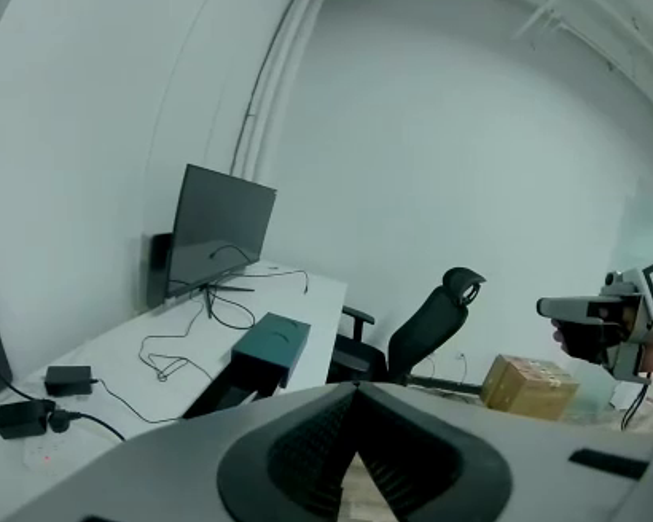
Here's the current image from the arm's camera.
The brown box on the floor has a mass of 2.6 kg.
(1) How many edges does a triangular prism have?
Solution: A triangular prism has nine edges.
(2) How far from the camera would you say the spot at pixel 271,338 is?
Solution: Approximately 61.8 centimetres
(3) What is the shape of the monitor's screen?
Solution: The monitor's screen is rectangular.
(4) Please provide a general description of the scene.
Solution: The photo shows a pale-walled workspace with white desks holding a dark monitor, loose black cables and several dark box-like items. Further back there are an office chair and a brown box, while part of a hand-held device is visible at the right edge. A dark gripper-like structure occupies the bottom of the view.
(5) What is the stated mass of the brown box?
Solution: 2.6 kg
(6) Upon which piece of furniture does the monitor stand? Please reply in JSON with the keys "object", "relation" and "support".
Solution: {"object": "monitor", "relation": "on", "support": "white desk"}
